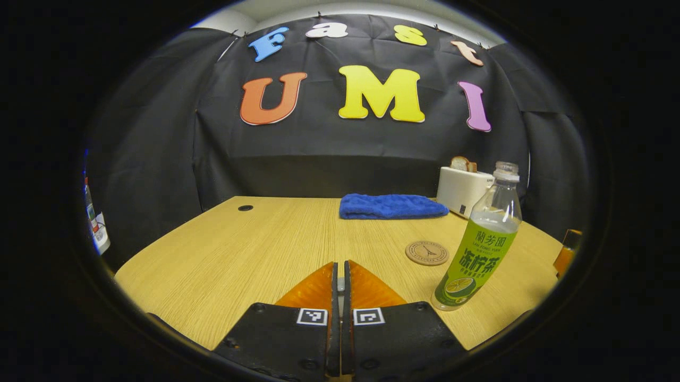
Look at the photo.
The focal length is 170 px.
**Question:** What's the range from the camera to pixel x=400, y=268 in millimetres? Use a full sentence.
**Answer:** The camera is separated from pixel x=400, y=268 by 241 millimetres.

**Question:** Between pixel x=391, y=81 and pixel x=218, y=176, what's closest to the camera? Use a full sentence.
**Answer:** Of pixel x=391, y=81 and pixel x=218, y=176, the lower depth value goes to pixel x=391, y=81.

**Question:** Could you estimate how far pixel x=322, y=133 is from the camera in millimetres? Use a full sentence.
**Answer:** The depth of pixel x=322, y=133 is 584 millimetres.

